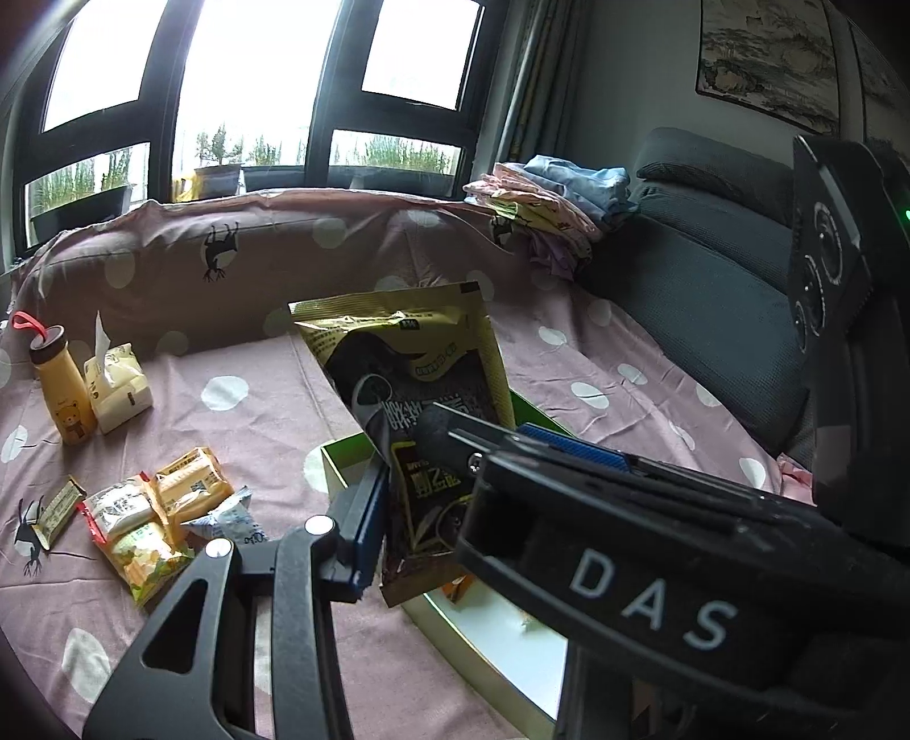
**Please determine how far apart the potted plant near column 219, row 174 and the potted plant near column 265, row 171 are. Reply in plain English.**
About 17.9 centimetres apart.

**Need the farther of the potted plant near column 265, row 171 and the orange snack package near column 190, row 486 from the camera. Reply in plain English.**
The potted plant is farther.

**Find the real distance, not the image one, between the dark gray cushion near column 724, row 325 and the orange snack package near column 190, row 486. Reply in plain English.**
approx 92.7 centimetres

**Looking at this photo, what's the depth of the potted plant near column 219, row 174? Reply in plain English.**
86.8 centimetres or so.

